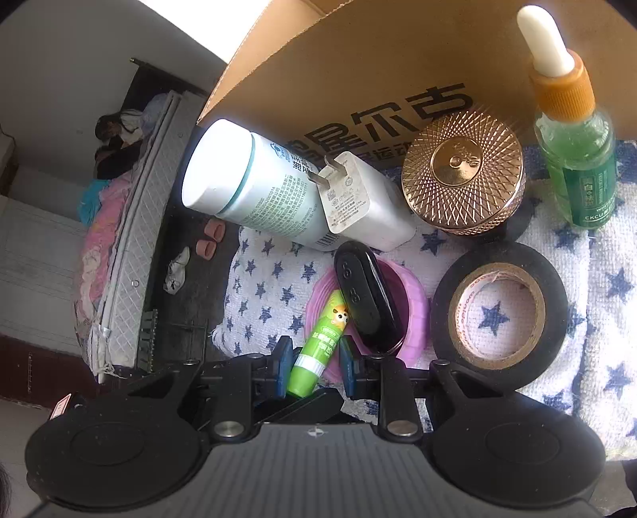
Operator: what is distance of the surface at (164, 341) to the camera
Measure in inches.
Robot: Roughly 65.4 inches from the viewpoint.
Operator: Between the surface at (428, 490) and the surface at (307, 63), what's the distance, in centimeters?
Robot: Estimated: 14.7 centimeters.
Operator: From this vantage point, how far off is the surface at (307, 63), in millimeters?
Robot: It's about 106 millimeters away.
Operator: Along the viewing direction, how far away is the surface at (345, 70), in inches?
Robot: 4.2 inches or so.
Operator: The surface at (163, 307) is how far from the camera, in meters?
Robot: Roughly 1.801 meters.
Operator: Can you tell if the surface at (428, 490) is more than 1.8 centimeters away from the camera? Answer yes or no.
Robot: Yes.
